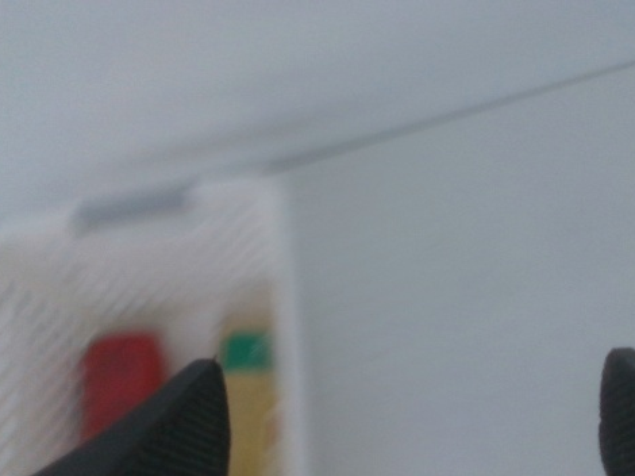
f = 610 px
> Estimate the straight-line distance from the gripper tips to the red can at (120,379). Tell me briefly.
Roughly 37.4 cm.
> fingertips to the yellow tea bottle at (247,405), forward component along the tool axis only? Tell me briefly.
27.0 cm ahead.
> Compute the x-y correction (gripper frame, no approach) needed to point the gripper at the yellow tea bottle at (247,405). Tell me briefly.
Roughly 10.7 cm left and 19.3 cm down.
